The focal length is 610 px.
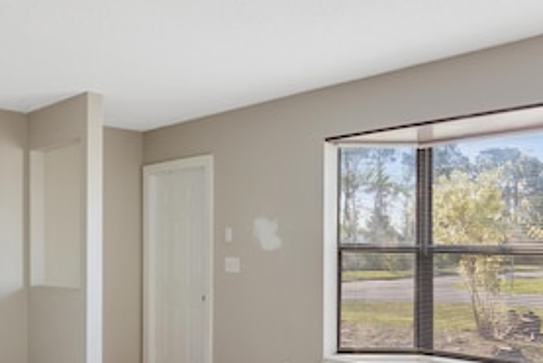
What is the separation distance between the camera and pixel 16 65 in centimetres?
407

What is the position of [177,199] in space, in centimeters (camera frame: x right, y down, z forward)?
(-91, 19, 594)

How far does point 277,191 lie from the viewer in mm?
4851

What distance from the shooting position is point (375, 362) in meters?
4.15

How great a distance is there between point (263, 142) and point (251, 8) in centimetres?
201

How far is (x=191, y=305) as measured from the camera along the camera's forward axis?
5.68m

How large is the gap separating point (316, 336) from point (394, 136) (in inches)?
61.8

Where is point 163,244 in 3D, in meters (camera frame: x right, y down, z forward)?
(-1.07, 0.63, 6.01)

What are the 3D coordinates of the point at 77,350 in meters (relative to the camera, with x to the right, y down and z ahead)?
(-1.50, 1.31, 4.64)

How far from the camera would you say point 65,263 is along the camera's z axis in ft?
18.0

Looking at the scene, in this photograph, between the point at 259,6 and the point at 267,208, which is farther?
the point at 267,208

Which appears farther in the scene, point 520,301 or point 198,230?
point 198,230

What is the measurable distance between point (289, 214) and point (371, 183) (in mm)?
691

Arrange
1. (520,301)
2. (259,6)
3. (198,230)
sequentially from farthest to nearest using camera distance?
(198,230), (520,301), (259,6)

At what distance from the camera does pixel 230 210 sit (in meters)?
5.25

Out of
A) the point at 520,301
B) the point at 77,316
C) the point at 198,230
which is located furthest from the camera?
the point at 198,230

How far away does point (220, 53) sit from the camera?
3780mm

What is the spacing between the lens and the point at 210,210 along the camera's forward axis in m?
5.41

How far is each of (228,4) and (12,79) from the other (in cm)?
211

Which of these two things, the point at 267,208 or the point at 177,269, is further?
the point at 177,269

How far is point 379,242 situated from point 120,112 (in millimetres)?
2552

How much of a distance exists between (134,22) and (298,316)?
2.46 meters

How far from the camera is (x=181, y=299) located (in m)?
5.79
